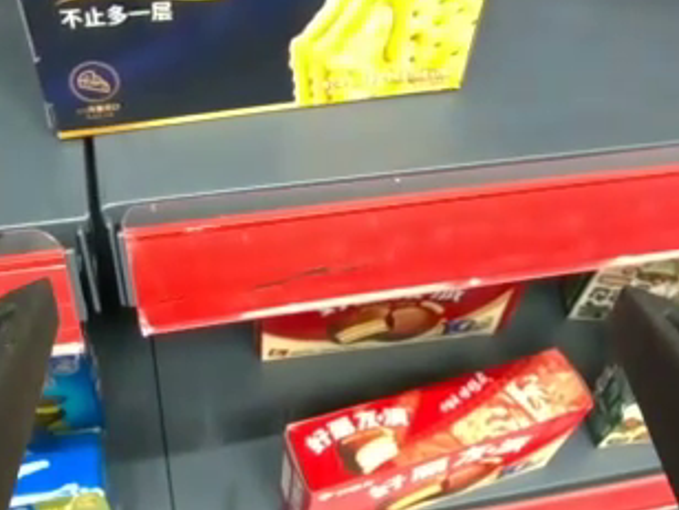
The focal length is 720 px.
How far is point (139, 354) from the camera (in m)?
0.65
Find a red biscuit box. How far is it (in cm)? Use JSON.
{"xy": [391, 453], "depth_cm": 50.0}
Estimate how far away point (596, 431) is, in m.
0.61
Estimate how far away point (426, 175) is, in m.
0.25
